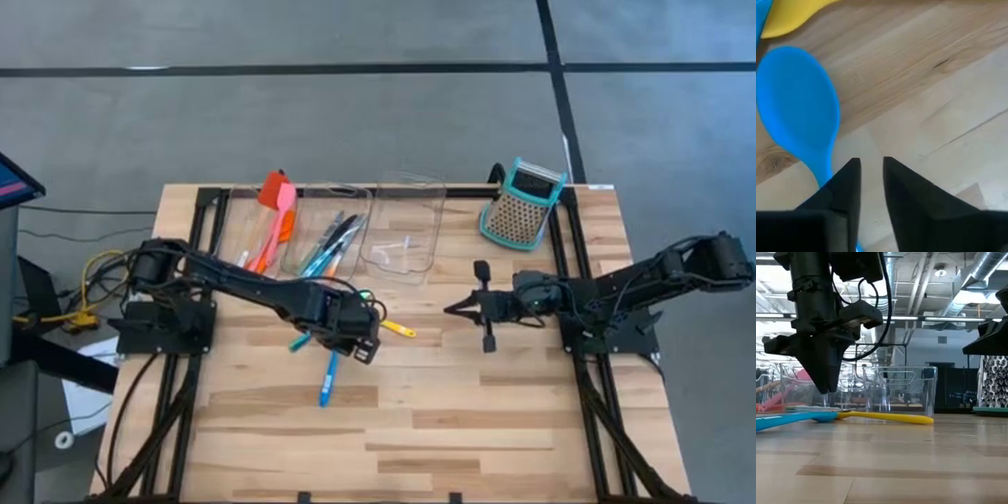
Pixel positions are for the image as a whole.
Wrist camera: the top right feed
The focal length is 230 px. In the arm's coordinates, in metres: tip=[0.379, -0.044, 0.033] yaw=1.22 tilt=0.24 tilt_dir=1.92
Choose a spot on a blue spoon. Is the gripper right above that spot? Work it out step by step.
Blue spoon: at (798, 105)
Going straight down, the gripper lands at: (856, 146)
Offset right in the image ~ -0.035 m
Offset up in the image ~ 0.029 m
Image right, in the arm's axes = (cos(yaw), sin(yaw)) = (cos(1.22), sin(1.22)) = (0.344, 0.939)
Image up, in the arm's axes = (-sin(yaw), cos(yaw)) = (-0.939, 0.344)
Move = offset right * image right + offset up * image up = -0.035 * (0.344, 0.939) + 0.029 * (-0.939, 0.344) = (-0.039, -0.023) m
Target = tip + move = (0.379, -0.044) + (-0.039, -0.023) = (0.340, -0.067) m
Distance to move = sqrt((-0.039)**2 + (-0.023)**2) = 0.045 m
Lined up (within 0.02 m)? 0.045 >= 0.02, so no
